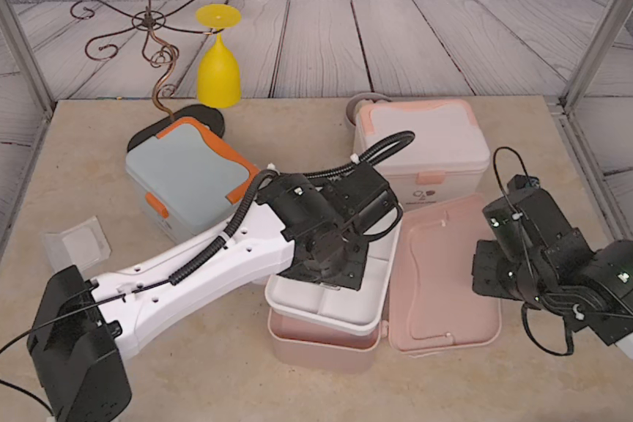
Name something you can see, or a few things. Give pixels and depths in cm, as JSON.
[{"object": "grey round object behind box", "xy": [352, 100], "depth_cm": 114.6}, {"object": "brown wire glass rack", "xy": [150, 21], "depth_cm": 92.4}, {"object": "yellow plastic wine glass", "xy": [220, 82], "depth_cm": 98.3}]
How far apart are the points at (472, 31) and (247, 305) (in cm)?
71.1
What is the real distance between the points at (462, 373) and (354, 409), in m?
0.179
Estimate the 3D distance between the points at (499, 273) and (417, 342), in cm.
29.9
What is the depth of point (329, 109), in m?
1.232
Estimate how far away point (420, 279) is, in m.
0.809
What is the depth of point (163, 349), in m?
0.882
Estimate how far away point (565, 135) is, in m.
1.200
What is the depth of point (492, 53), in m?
1.187
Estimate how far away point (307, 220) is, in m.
0.527
